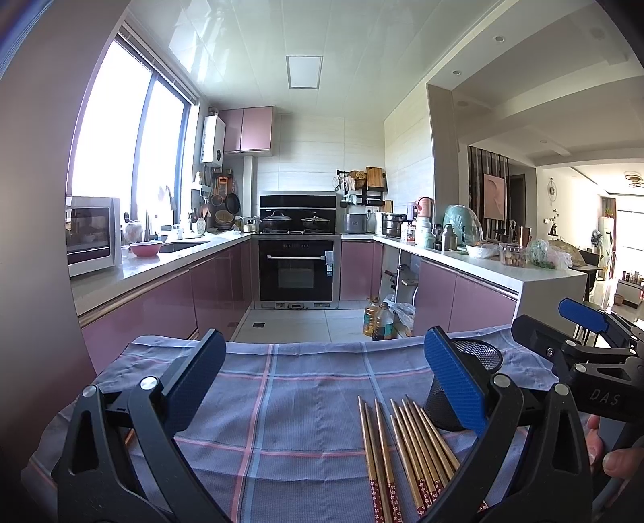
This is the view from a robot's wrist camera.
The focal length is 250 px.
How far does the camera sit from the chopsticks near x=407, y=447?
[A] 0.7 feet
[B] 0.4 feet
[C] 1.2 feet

A

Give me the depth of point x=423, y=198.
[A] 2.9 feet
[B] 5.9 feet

B

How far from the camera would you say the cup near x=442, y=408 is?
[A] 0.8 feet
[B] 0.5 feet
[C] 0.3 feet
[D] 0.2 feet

A

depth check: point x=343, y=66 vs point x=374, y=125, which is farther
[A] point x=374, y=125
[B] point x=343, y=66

A

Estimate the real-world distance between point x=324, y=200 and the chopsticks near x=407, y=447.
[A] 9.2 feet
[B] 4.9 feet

A

